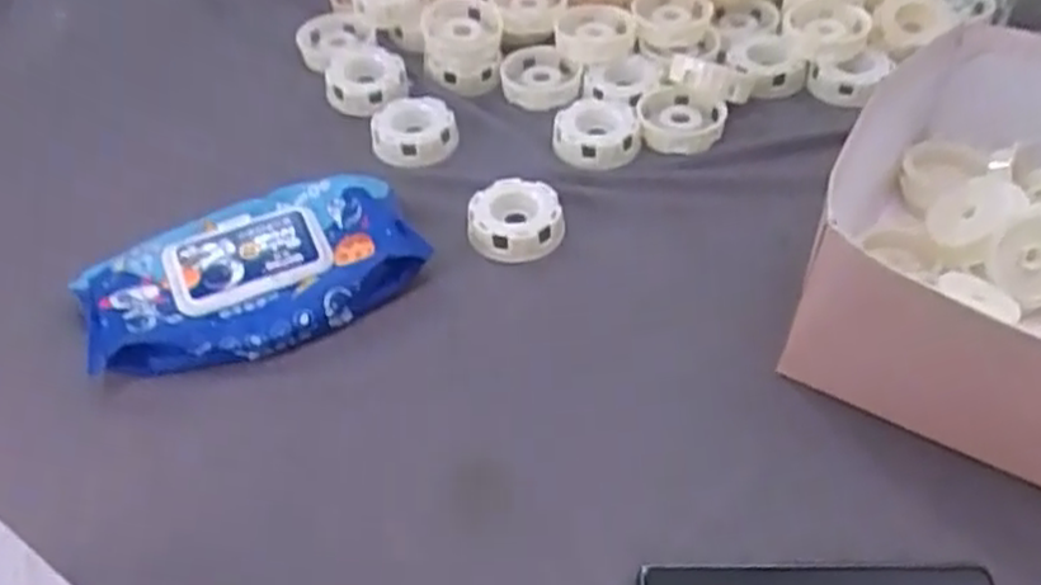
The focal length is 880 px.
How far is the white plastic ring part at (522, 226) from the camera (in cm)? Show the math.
Edges: (466, 220), (565, 221)
True size ≈ 6.4 cm
Size in the image = √((565 - 466)² + (221 - 220)²) = 99 px
Depth = focal length × true size / size in the image = 880 × 6.4 / 99 = 56.9 cm
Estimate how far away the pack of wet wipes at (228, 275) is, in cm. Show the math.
Edges: (88, 371), (427, 243)
True size ≈ 22.2 cm
Size in the image = √((427 - 88)² + (371 - 243)²) = 362 px
Depth = focal length × true size / size in the image = 880 × 22.2 / 362 = 54.0 cm
